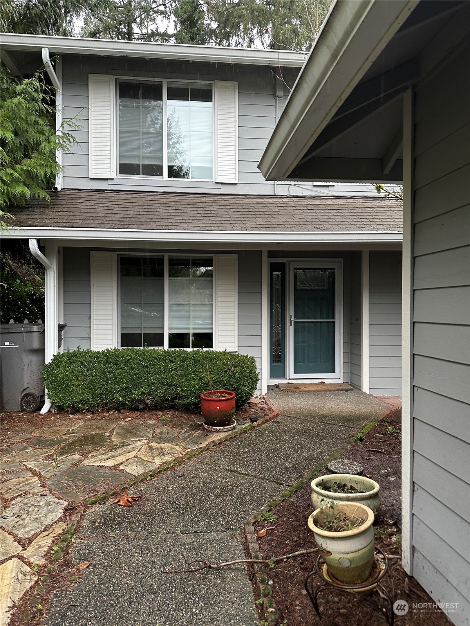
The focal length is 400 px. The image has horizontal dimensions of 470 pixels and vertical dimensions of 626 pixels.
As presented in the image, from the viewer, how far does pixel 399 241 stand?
18.2ft

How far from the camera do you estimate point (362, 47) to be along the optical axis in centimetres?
131

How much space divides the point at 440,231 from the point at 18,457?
13.4 ft

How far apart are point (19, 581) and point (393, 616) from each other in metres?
1.91

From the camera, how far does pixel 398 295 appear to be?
6.33 m

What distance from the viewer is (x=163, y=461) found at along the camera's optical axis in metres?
3.86

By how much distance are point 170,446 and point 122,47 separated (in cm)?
572

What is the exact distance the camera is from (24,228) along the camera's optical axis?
501 centimetres

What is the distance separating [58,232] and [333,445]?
163 inches

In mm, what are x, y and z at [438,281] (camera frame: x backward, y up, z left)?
(-1858, 147, -941)

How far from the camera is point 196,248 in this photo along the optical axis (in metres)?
5.58

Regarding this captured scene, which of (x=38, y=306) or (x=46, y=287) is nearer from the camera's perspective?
(x=46, y=287)

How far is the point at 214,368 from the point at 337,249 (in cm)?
245

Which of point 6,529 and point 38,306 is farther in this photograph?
point 38,306

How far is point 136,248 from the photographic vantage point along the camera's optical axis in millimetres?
5973

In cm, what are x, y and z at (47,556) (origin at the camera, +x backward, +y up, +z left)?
(-239, -144, 111)

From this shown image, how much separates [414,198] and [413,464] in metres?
1.38

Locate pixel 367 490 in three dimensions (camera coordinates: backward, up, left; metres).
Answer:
(-2.48, -1.10, -0.82)

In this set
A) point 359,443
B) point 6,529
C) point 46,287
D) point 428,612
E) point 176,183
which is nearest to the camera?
point 428,612

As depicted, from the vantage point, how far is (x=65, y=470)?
11.9ft

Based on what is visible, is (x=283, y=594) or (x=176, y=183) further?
(x=176, y=183)

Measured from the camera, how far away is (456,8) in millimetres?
1579

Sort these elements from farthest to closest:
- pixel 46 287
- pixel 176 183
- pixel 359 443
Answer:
pixel 176 183
pixel 46 287
pixel 359 443
